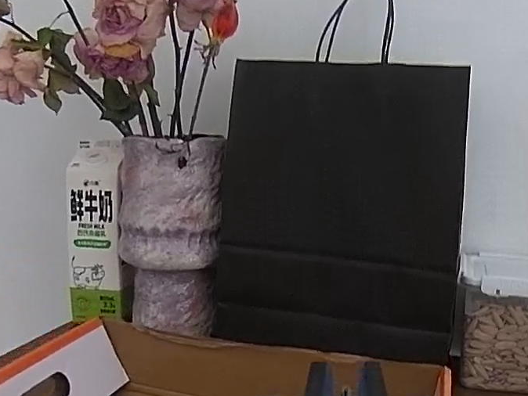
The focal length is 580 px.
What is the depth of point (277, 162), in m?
0.581
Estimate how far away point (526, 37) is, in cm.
59.8
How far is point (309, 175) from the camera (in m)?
0.575
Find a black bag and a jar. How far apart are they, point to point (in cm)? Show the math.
Black bag: at (345, 162), depth ~ 56.5 cm
Jar: at (510, 293), depth ~ 53.5 cm
Gap across the image ~ 20.0 cm
Depth gap = 56.5 - 53.5 = 3.0 cm
Distance = sqrt(gap across the image**2 + depth gap**2) = sqrt(20.0**2 + 3.0**2) = 20.2 cm
